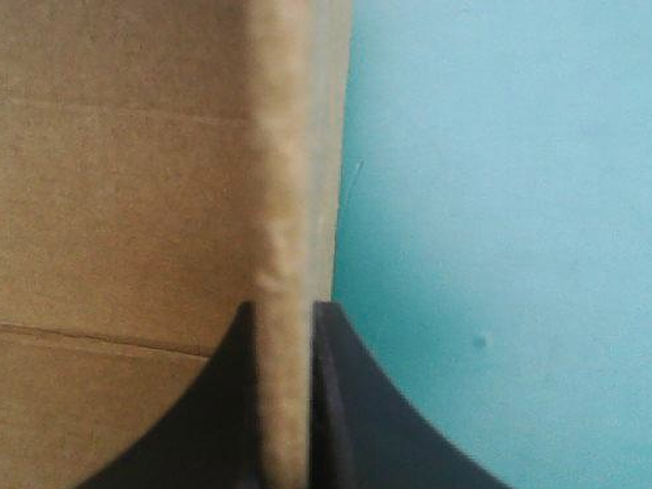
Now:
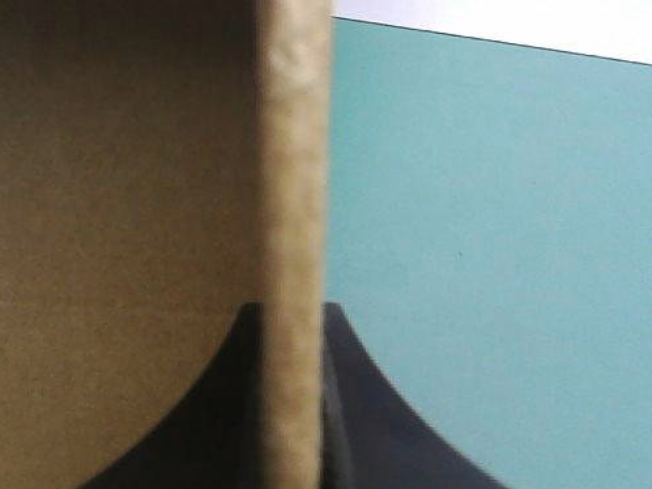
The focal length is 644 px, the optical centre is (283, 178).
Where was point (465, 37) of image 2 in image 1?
out of view
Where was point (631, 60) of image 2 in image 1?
out of view
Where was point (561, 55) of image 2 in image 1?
out of view
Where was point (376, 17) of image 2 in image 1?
out of view
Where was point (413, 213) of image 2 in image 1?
out of view
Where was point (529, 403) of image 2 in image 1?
[644, 142]
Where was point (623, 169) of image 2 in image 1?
out of view
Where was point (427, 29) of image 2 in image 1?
out of view
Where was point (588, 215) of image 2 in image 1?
out of view
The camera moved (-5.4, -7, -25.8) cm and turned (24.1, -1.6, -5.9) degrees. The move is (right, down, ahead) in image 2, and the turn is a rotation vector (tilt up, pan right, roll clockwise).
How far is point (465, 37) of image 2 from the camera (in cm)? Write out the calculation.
In image 1: out of view, so can't triangulate
Depth ≈ 58.7 cm
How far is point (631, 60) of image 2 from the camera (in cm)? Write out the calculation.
In image 1: out of view, so can't triangulate
Depth ≈ 55.2 cm
